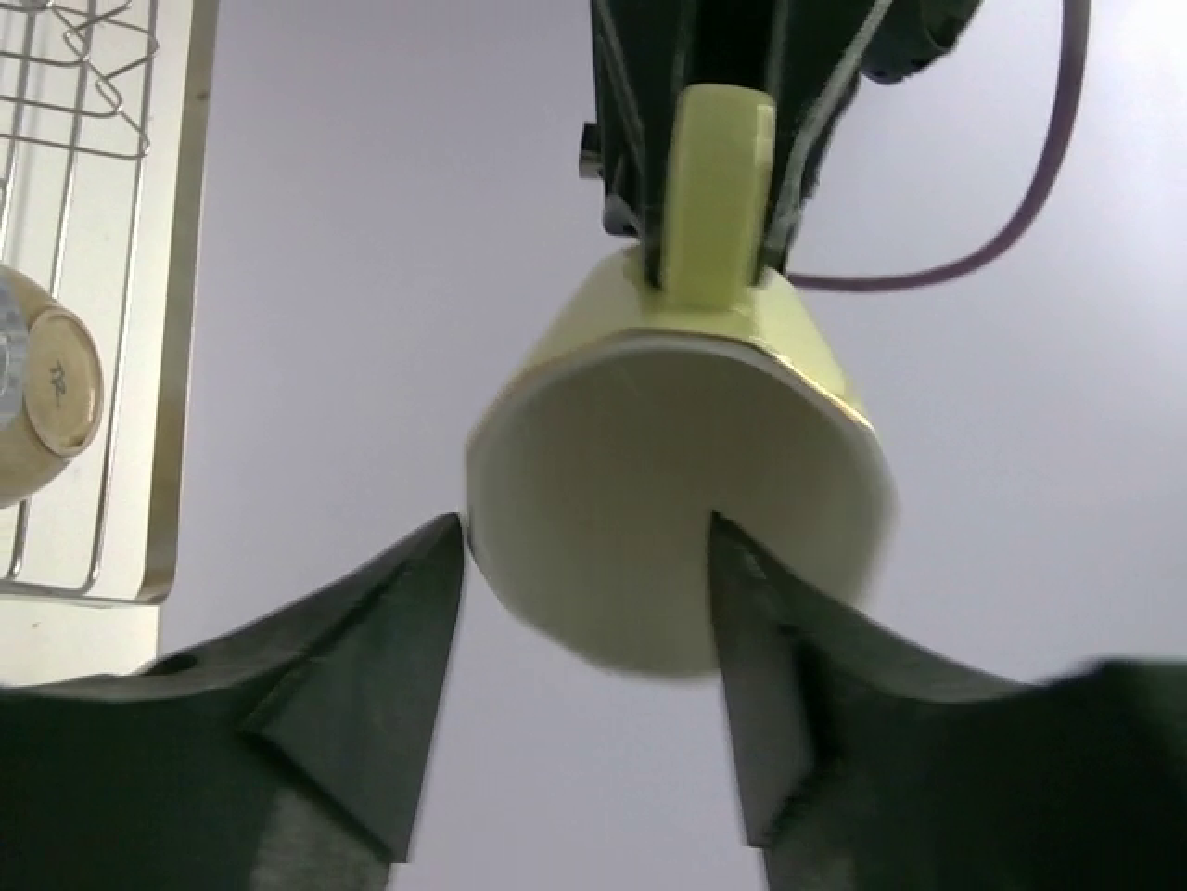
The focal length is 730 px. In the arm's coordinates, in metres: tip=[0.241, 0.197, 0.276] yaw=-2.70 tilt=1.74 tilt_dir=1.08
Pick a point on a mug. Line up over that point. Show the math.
Mug: pixel (690, 400)
Spot straight below the gripper: (504, 538)
Gap right in the picture ≈ -0.002 m
Gap up in the picture ≈ -0.026 m (measured parallel to the ground, though from here the point appears above the landing spot)
Picture right, in the arm's axes = (cos(yaw), sin(yaw)) = (cos(-2.70), sin(-2.70)) = (-0.904, -0.427)
Picture up, in the arm's axes = (-sin(yaw), cos(yaw)) = (0.427, -0.904)
Move = gap right · picture right + gap up · picture up = -0.002 · (-0.904, -0.427) + (-0.026) · (0.427, -0.904) = (-0.009, 0.024) m
Goal = tip + move = (0.241, 0.197) + (-0.009, 0.024) = (0.232, 0.221) m
Distance to move = √((-0.009)² + 0.024²) = 0.026 m
Lined up to begin with (within 0.02 m)? 0.026 ≥ 0.02, so no
